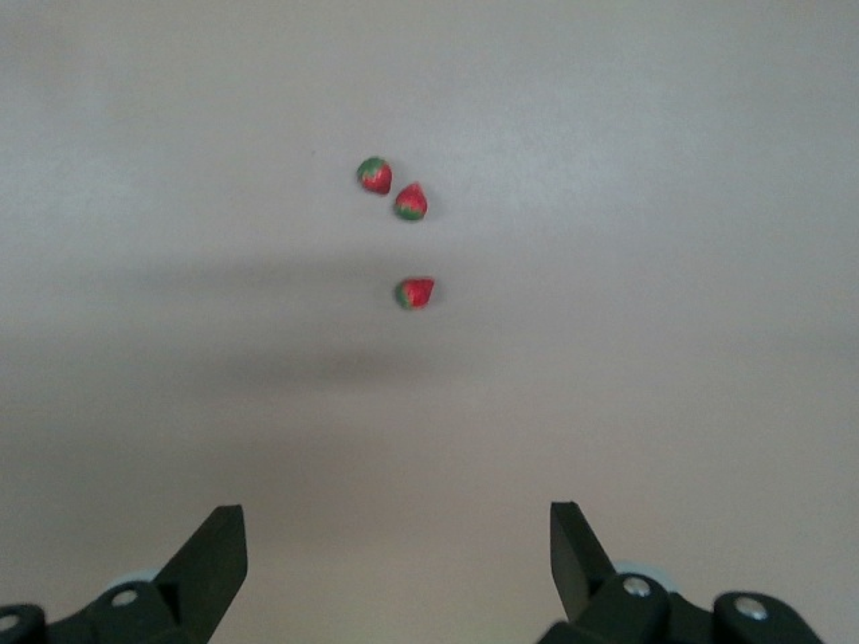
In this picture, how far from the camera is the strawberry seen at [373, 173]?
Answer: 479 millimeters
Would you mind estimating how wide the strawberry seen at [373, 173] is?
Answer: 32 millimeters
